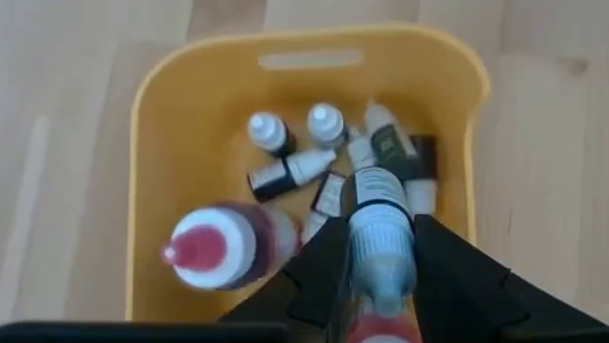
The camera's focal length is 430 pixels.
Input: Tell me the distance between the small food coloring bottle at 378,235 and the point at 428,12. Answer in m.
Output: approx 0.188 metres
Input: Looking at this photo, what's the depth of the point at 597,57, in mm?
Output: 222 millimetres or so.
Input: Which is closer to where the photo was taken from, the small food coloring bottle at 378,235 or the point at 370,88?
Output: Looks like the small food coloring bottle at 378,235.
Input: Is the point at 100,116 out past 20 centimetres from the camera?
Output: yes
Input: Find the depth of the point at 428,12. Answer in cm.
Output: It's about 24.0 centimetres away.
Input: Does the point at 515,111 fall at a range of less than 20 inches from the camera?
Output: yes
